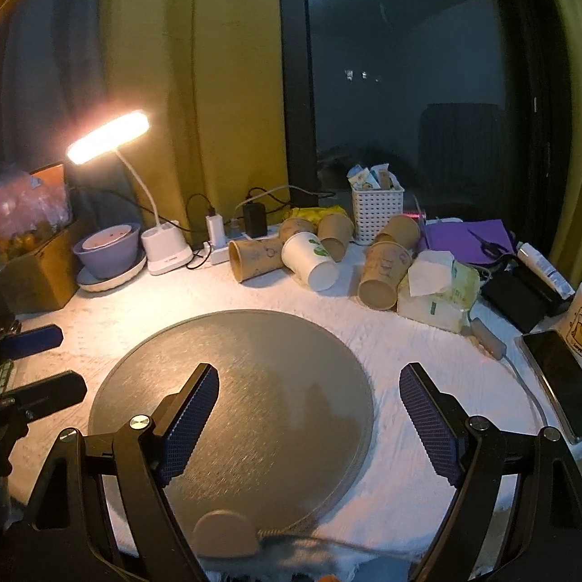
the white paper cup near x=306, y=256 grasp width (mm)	57
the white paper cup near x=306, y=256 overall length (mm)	102
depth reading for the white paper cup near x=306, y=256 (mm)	411
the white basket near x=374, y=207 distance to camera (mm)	513
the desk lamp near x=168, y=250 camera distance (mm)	527
